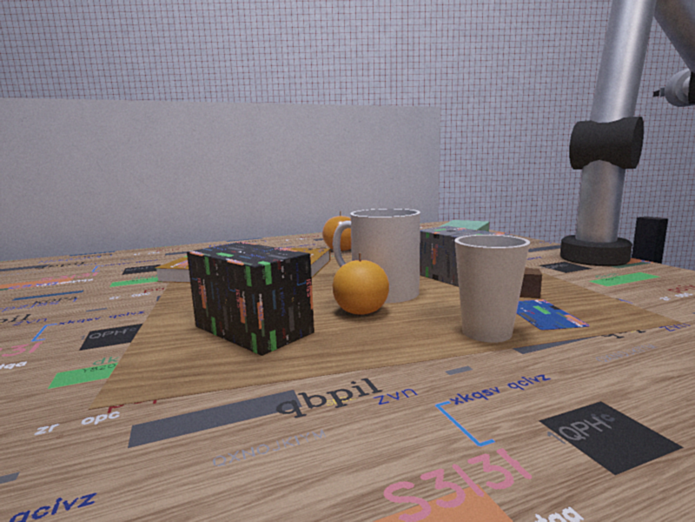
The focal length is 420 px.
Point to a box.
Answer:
(252, 294)

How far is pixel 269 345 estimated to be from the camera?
386 millimetres

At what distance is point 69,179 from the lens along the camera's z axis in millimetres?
895

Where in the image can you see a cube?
[532, 284]

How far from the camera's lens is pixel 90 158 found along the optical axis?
35.51 inches

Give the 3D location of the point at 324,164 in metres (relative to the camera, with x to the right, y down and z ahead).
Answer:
(-0.060, -0.251, 1.092)

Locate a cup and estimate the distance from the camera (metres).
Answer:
(490,284), 0.377 metres

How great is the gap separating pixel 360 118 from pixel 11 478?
1.023 metres

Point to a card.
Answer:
(547,316)

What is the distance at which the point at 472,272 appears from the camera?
1.258 feet

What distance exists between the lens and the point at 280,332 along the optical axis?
39.4 centimetres

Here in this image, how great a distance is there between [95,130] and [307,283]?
0.757 meters

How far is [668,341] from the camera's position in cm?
38.8

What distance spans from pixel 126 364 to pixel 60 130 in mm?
737

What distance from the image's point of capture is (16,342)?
431mm

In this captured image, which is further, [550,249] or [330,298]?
[550,249]

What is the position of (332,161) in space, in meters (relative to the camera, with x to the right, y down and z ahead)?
(-0.040, -0.262, 1.097)

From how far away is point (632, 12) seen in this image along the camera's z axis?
0.630m

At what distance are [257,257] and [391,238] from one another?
0.170 metres

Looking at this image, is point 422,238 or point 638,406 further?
point 422,238

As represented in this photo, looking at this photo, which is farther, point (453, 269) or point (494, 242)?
point (453, 269)
